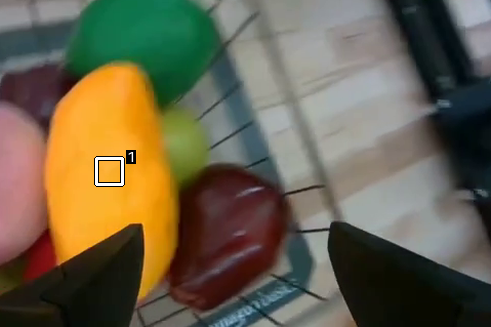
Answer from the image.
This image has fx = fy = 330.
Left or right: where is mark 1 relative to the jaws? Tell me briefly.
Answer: It's left for mark 1.
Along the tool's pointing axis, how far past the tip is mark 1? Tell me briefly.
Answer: Still 4 centimetres.
